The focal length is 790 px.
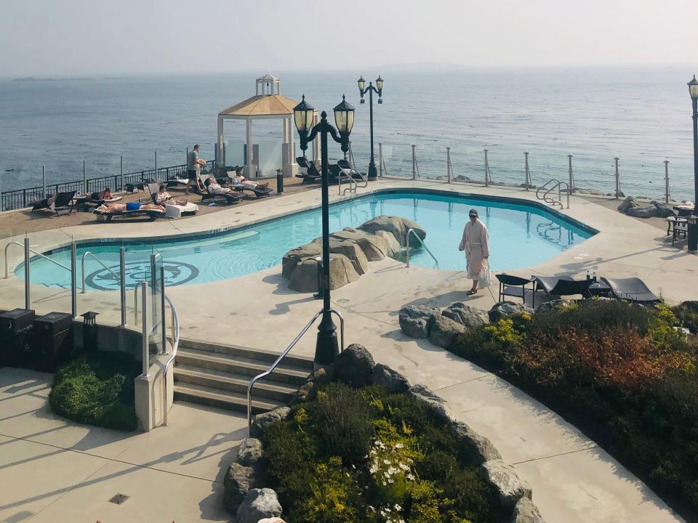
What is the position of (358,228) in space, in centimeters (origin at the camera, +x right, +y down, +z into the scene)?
(25, -90, 2158)

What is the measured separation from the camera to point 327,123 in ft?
36.0

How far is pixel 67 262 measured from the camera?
13633 mm

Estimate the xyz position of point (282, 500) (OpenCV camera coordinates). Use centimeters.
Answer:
(-71, 254, 840)

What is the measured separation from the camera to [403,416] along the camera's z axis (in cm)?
957

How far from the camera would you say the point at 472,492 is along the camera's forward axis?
314 inches

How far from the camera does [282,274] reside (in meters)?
16.9

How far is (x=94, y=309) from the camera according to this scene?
42.3ft

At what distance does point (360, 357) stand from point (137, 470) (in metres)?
3.26

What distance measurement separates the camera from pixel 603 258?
1847cm

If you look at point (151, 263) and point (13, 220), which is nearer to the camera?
point (151, 263)

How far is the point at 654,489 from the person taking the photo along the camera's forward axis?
8.42m

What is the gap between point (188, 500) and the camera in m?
9.00

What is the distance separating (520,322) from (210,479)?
5686 mm

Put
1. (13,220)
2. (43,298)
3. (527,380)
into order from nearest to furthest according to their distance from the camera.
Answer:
(527,380)
(43,298)
(13,220)

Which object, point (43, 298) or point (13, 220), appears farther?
point (13, 220)

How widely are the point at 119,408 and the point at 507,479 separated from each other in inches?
220

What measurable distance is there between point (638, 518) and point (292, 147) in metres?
24.8

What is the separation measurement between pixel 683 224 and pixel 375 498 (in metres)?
15.0

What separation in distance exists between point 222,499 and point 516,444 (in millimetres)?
3483

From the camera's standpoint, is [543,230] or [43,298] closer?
[43,298]

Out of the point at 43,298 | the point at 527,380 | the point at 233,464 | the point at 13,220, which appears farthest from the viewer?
the point at 13,220

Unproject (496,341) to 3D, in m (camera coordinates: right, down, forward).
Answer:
(2.25, 1.21, 12.03)
